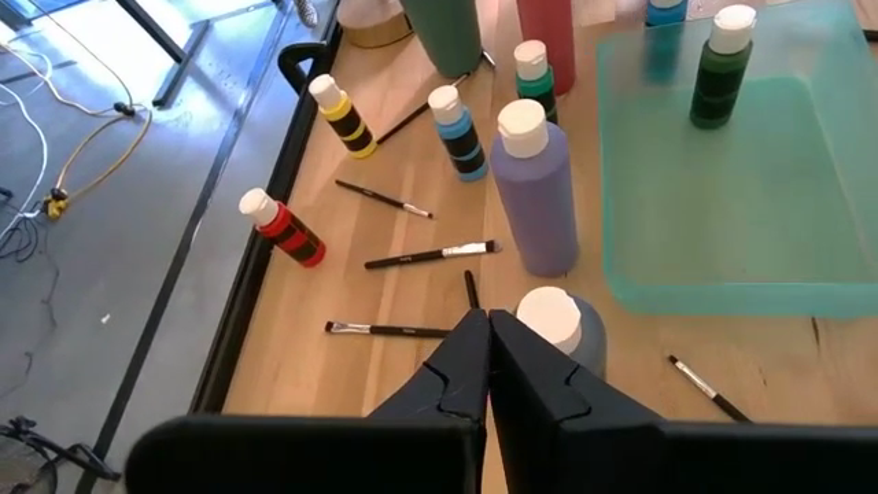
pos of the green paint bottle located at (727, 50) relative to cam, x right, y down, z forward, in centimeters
[21.5, -15.2, 33.1]
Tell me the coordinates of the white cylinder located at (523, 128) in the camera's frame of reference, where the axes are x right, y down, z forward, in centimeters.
[4.5, -6.9, 24.9]
